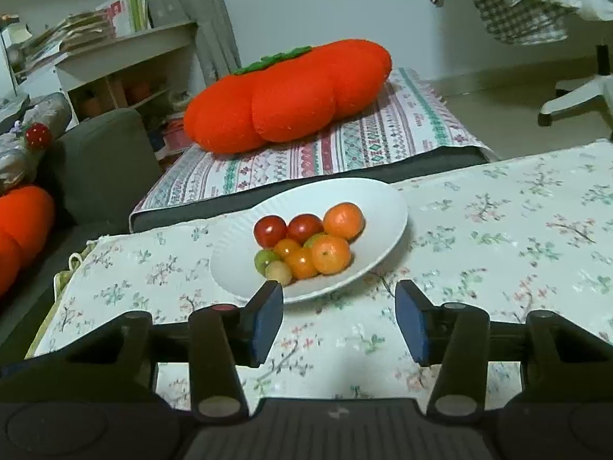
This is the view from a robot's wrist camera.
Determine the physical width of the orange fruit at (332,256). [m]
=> 0.035 m
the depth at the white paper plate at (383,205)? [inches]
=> 16.5 in
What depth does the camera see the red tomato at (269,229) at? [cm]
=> 41.4 cm
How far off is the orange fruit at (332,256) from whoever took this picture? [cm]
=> 34.9 cm
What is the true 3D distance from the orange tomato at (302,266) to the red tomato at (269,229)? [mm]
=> 65 mm
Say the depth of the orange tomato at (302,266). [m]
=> 0.371 m
